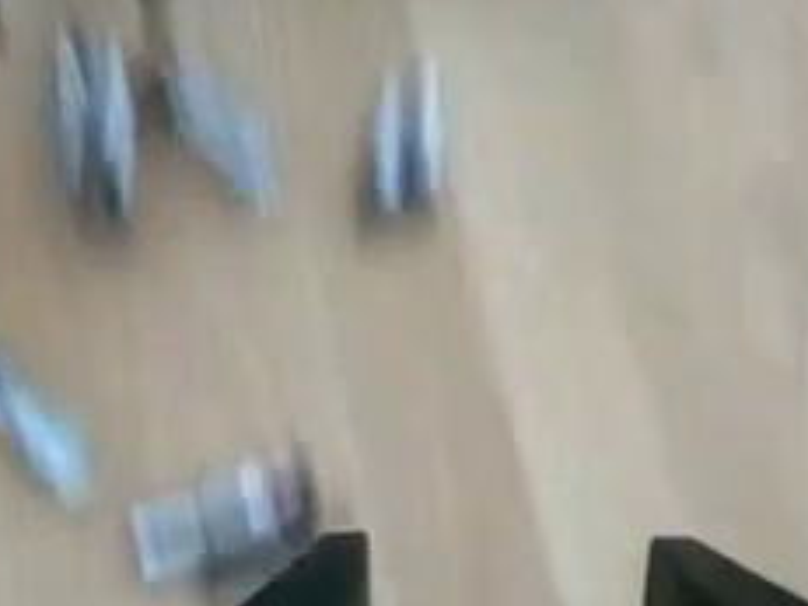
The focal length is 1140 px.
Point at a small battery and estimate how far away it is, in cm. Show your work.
Location: (229, 527)
Endpoints: (139, 548), (316, 494)
Size in pixels = sqrt((316 - 139)^2 + (548 - 494)^2) = 185 px
Real size ≈ 4.7 cm
Distance = focal length * real size / size in pixels = 1140 * 4.7 / 185 = 29.0 cm
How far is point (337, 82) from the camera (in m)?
0.35
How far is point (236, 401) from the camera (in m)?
0.31
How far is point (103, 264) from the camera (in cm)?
31.0
